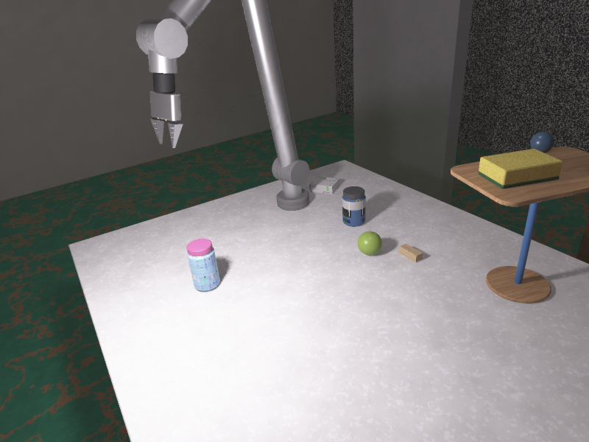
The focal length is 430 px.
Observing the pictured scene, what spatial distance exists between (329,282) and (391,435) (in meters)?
0.394

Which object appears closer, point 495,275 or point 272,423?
point 272,423

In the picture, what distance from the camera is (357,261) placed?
1.058 m

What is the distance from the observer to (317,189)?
1420 mm

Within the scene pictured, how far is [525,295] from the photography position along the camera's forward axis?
0.893 m

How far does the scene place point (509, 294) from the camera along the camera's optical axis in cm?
90.0

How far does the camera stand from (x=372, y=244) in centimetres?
104.6

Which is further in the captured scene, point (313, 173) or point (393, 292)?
point (313, 173)

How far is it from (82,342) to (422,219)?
161.1 cm

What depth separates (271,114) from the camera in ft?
3.891

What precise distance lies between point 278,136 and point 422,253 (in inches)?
19.85

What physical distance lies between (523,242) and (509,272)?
10.8 cm

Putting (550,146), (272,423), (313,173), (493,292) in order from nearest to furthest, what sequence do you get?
(272,423) < (550,146) < (493,292) < (313,173)

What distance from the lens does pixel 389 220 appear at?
122.7 cm

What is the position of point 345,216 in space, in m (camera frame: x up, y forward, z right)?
(0.011, 1.203, 0.142)

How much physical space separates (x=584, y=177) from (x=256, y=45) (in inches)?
30.49

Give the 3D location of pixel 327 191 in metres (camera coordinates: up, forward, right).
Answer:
(0.097, 1.407, 0.106)

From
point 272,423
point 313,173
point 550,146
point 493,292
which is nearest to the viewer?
point 272,423

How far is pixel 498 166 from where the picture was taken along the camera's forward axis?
0.758 m

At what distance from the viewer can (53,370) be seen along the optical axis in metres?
1.824

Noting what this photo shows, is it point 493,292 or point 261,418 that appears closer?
point 261,418

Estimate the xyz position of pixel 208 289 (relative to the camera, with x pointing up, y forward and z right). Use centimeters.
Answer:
(-15.5, 99.0, -19.6)

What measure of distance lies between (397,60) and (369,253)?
1.897 m
